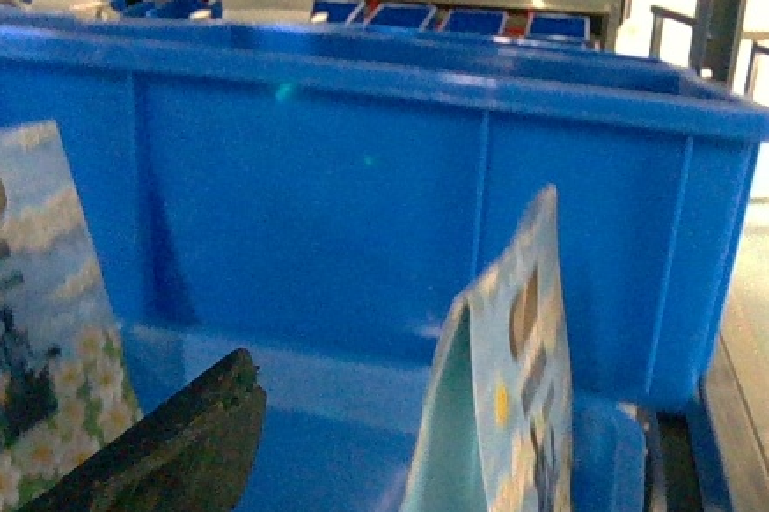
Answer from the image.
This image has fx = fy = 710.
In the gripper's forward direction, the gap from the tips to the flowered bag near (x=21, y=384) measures 0.143 m.
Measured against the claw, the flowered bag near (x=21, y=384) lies left.
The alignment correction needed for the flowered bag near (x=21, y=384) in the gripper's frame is 0.209 m left and 0.142 m down.
